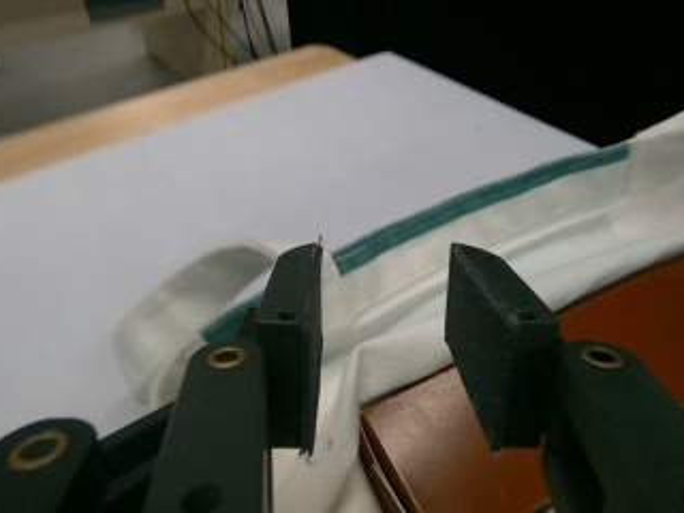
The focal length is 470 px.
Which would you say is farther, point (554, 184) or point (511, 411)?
point (554, 184)

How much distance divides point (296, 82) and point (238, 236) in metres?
0.206

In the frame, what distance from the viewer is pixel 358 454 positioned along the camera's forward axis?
0.146 meters

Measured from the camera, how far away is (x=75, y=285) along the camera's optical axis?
0.241 metres

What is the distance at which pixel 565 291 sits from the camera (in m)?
0.191

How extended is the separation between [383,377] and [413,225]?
6.9 cm

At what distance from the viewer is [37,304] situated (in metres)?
0.231

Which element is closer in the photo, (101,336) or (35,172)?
(101,336)

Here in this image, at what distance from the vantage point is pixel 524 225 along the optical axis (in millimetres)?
218

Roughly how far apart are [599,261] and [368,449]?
0.132 meters

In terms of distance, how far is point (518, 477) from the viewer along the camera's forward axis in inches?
5.44

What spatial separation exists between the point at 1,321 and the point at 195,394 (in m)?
0.219

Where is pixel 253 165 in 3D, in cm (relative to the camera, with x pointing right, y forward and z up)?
(-6.2, 32.3, 6.3)

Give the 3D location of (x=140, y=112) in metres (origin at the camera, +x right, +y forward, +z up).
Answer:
(-0.176, 0.401, 0.126)

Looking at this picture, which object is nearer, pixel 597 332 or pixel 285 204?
pixel 597 332

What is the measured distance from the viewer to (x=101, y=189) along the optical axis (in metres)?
0.297

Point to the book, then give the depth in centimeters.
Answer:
[672,315], 18.5 centimeters

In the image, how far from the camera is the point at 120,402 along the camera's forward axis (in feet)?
0.647
